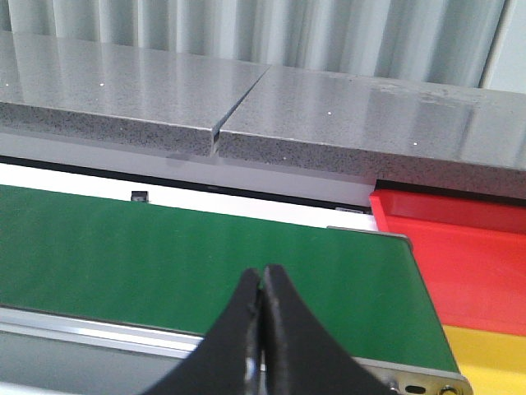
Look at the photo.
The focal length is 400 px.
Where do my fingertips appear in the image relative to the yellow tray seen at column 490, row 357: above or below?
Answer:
Above
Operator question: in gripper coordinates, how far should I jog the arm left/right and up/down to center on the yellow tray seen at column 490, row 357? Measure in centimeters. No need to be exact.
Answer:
Right by 18 cm, down by 17 cm
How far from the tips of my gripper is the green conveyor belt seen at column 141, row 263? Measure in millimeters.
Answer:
Approx. 212 mm
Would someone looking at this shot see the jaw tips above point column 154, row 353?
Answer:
Yes
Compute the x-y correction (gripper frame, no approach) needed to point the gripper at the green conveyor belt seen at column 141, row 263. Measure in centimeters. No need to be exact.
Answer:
Left by 9 cm, down by 9 cm
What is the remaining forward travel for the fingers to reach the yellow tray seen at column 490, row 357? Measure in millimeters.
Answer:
Approx. 164 mm
